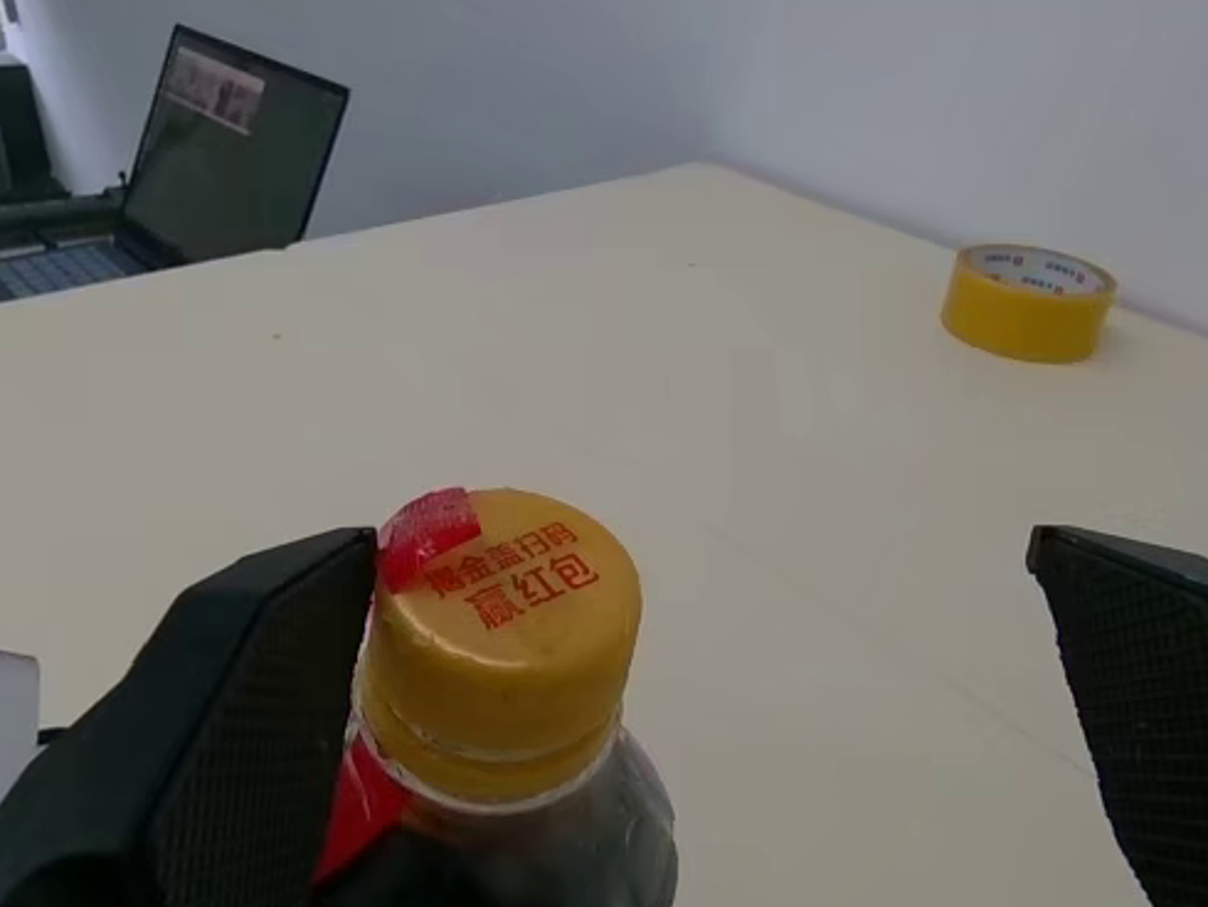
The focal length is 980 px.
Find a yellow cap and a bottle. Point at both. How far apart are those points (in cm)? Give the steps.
Yellow cap: at (496, 664), depth: about 9.5 cm
Bottle: at (501, 866), depth: about 10.5 cm
Gap across the image: about 2.4 cm
Depth gap = 10.5 - 9.5 = 1.0 cm
Straight-line distance = sqrt(gap across the image^2 + depth gap^2) = sqrt(2.4^2 + 1.0^2) = 2.6 cm
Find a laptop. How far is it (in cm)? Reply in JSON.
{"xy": [215, 114], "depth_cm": 87.9}
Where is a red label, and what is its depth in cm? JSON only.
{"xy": [435, 521], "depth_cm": 9.8}
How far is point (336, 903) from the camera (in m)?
0.10
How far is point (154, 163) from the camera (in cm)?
91.3
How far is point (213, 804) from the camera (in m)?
0.06
